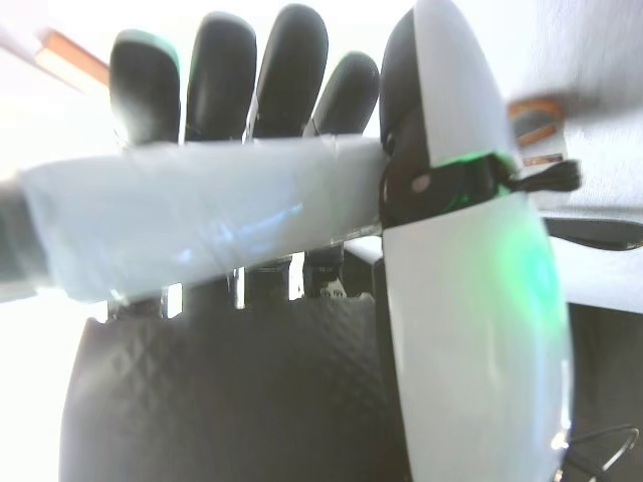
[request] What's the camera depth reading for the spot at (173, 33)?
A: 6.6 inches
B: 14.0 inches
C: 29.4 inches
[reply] A
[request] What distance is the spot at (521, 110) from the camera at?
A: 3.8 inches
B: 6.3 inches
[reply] B
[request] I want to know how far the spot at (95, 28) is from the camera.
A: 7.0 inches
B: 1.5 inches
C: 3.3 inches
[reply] A
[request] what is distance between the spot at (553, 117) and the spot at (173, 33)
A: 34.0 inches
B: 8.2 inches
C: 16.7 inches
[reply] B
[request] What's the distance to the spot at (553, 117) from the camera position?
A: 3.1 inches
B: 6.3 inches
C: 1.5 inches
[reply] B
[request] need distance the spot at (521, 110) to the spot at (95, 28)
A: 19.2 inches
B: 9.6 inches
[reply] B
